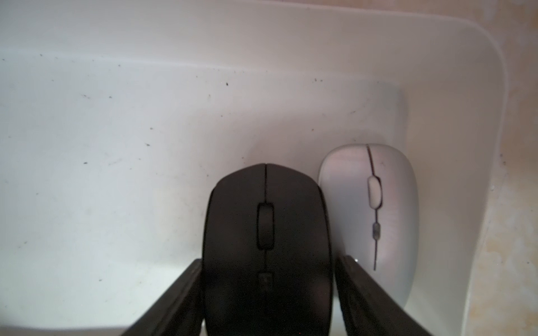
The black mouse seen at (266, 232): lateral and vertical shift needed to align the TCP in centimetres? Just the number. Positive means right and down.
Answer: -0.2, -3.0
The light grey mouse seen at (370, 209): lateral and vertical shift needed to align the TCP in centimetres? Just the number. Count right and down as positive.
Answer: 5.1, -2.6
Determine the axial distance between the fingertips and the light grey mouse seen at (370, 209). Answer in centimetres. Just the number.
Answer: 1.5
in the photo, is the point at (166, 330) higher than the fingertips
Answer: no
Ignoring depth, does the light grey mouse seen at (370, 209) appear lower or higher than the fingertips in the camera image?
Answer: higher
